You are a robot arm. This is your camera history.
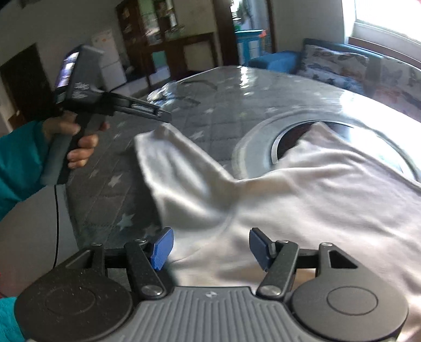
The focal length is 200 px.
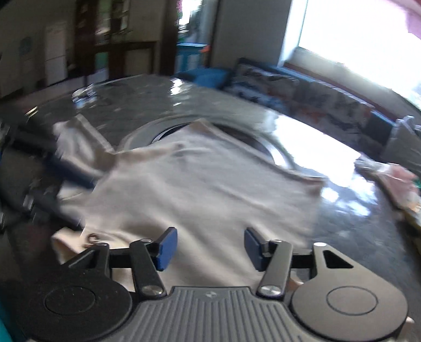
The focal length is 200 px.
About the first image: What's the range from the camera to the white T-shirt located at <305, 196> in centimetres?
That's 21 centimetres.
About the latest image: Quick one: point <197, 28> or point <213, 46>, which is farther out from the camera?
Point <197, 28> is deeper.
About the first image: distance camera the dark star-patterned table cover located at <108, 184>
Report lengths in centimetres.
Depth: 29 centimetres.
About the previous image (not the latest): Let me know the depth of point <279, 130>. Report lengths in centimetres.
33 centimetres from the camera.
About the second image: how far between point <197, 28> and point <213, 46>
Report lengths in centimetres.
Looks like 212 centimetres.
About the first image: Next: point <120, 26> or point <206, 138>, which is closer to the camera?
Going with point <206, 138>.
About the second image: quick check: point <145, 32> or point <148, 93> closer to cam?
Point <148, 93>, it seems.
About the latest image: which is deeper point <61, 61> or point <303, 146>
Point <61, 61> is more distant.
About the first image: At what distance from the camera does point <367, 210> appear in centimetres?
Close to 18 centimetres.
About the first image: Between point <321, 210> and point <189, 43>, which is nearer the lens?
Point <321, 210>, it seems.
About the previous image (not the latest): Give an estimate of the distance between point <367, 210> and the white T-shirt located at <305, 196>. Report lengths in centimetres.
Close to 8 centimetres.
